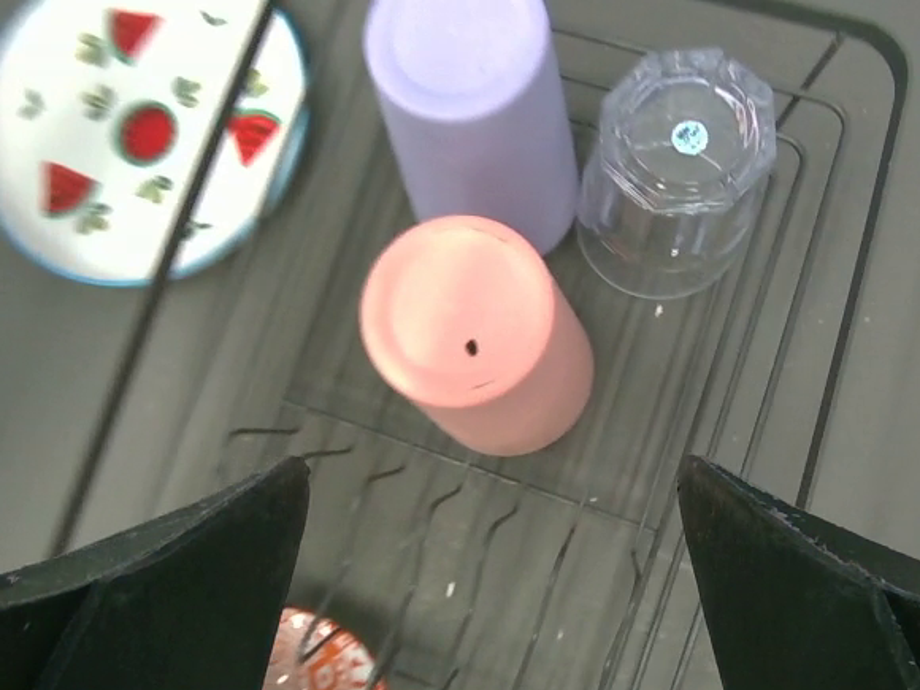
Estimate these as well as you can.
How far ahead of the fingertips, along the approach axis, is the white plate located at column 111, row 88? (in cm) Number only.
30.1
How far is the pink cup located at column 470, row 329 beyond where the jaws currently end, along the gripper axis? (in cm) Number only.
5.3
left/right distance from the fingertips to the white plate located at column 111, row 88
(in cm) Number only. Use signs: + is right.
-23.7
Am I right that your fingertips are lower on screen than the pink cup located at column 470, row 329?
yes
